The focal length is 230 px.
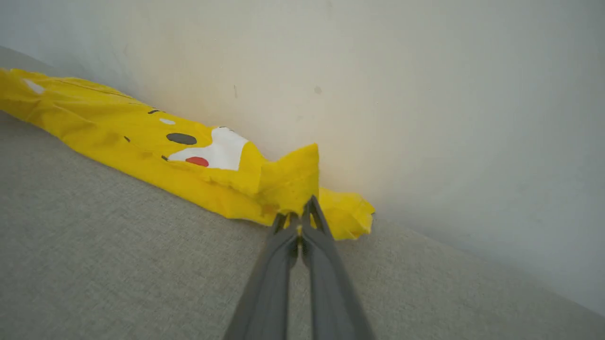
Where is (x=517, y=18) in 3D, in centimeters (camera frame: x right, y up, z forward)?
(17.6, 12.2, 17.9)

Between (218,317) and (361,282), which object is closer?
(218,317)

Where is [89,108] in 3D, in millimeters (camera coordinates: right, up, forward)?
(-227, 64, 244)

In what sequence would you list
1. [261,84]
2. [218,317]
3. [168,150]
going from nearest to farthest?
[218,317] < [168,150] < [261,84]

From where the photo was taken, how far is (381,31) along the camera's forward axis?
22.9 centimetres

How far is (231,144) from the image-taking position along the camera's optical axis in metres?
0.272

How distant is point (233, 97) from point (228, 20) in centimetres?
10.8

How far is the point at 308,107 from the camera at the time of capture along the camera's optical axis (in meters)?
0.323

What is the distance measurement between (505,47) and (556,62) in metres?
0.043

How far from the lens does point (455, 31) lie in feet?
0.668

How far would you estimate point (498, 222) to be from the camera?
30.7cm

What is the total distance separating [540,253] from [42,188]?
56.1 centimetres

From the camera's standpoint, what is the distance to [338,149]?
344 millimetres

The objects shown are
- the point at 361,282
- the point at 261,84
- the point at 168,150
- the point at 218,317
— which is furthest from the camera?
the point at 261,84

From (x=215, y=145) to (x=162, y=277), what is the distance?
0.156 m

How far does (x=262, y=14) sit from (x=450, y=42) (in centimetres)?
20.2

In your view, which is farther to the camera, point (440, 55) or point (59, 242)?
point (440, 55)

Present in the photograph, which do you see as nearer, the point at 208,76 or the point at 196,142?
the point at 196,142

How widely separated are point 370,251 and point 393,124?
16.2cm

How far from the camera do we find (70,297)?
0.129m

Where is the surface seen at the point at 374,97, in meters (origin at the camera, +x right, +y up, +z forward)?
(0.087, 0.084, 0.275)

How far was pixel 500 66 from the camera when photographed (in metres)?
0.206

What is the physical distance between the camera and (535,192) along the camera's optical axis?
263 mm
